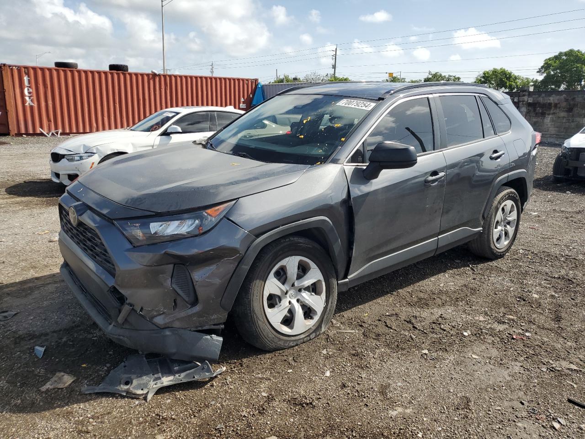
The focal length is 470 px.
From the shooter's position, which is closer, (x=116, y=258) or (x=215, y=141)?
(x=116, y=258)

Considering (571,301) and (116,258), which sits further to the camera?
(571,301)

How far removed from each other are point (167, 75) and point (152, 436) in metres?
19.2

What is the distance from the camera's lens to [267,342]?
312cm

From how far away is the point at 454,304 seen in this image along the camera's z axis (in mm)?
4160

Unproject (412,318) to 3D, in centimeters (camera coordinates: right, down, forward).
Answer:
(98, 81, 388)

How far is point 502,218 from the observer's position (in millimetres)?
5020

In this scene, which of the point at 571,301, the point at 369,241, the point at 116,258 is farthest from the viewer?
the point at 571,301

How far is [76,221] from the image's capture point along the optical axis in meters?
3.09

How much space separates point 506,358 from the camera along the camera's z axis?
3328 millimetres

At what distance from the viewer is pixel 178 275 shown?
2713 mm

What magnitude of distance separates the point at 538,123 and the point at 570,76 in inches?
2309

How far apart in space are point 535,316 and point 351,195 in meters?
1.99

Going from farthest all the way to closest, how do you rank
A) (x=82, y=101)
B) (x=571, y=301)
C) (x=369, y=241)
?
(x=82, y=101) > (x=571, y=301) > (x=369, y=241)

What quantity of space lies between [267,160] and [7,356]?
2210 mm

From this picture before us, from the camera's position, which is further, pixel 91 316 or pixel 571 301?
pixel 571 301

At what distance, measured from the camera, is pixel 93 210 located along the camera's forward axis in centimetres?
299

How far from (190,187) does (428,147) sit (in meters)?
2.11

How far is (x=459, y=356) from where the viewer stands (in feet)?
11.0

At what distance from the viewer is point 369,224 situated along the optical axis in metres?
3.48

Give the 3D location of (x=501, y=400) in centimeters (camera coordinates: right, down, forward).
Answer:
(127, 110, 286)

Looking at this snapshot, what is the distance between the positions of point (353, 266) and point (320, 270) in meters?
0.35

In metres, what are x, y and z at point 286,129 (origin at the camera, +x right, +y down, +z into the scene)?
(-0.05, -0.77, 4.02)
